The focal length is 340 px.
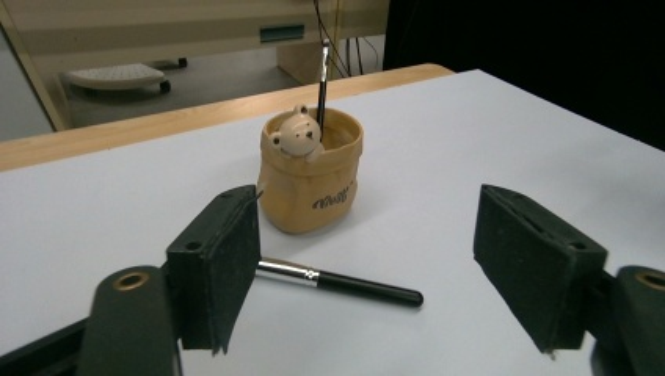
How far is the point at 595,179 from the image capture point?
38.1cm

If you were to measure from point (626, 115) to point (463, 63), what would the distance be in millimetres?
636

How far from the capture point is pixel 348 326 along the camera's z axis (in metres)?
0.222

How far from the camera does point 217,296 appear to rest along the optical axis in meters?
0.071

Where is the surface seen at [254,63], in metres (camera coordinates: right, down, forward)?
(-0.501, -0.797, 2.172)

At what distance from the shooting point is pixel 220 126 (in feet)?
1.300

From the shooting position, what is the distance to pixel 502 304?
24.4 cm

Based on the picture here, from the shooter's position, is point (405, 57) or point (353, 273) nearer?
point (353, 273)

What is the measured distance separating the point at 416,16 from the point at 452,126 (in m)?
1.131

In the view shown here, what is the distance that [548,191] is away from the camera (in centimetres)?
35.5

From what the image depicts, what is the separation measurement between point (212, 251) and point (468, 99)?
529 millimetres

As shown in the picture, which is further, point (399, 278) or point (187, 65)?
point (187, 65)

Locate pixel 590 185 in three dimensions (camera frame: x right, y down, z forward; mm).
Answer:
(282, -3, 370)

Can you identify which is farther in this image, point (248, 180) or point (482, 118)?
point (482, 118)

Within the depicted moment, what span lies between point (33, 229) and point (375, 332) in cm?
26.8

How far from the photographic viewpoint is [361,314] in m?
0.229

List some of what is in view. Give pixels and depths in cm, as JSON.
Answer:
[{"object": "brush", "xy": [353, 284], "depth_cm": 23.6}]

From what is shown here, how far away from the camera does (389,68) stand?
5.081 feet
